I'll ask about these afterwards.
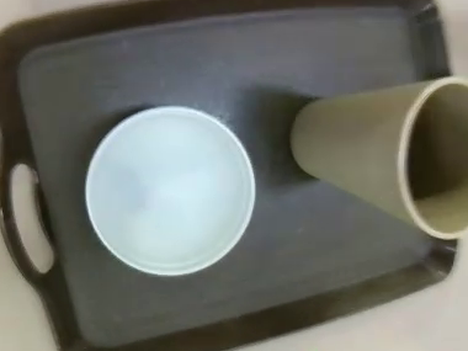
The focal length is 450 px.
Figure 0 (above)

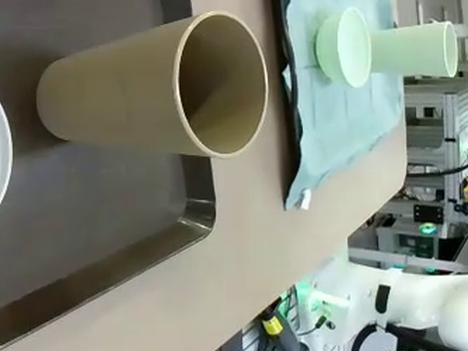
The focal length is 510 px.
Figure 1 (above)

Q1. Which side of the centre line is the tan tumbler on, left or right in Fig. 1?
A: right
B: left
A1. B

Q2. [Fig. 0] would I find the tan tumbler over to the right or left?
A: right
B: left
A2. A

